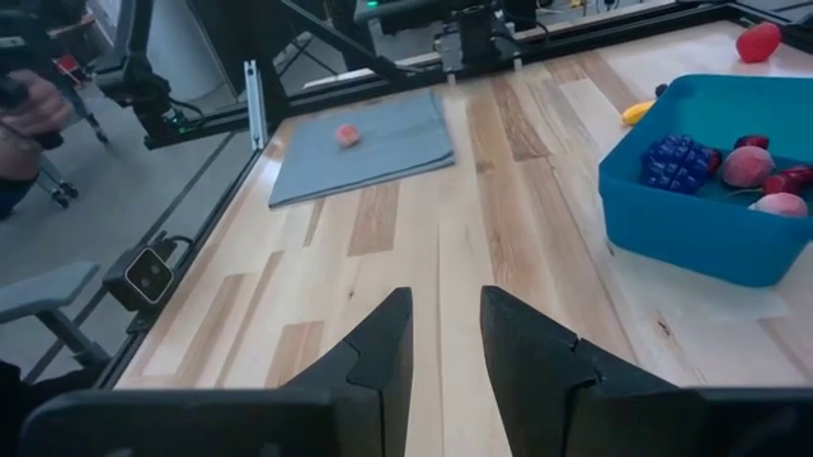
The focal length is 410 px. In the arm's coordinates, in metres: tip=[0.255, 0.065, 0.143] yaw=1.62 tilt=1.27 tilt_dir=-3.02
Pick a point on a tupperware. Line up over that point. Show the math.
Tupperware: at (692, 235)
Spot straight below the gripper: below the image
Gap right in the image ~ 0.156 m
Gap up in the image ~ 0.137 m
Image right, in the arm's axes = (cos(yaw), sin(yaw)) = (cos(1.62), sin(1.62)) = (-0.049, 0.999)
Image up, in the arm's axes = (-sin(yaw), cos(yaw)) = (-0.999, -0.049)
Move = gap right * image right + gap up * image up = 0.156 * (-0.049, 0.999) + 0.137 * (-0.999, -0.049) = (-0.145, 0.149) m
New position = tip + move = (0.255, 0.065) + (-0.145, 0.149) = (0.110, 0.214) m
Length of the move = sqrt((-0.145)**2 + 0.149**2) = 0.208 m
Lined up before the move (within 0.02 m)? 0.208 >= 0.02, so no
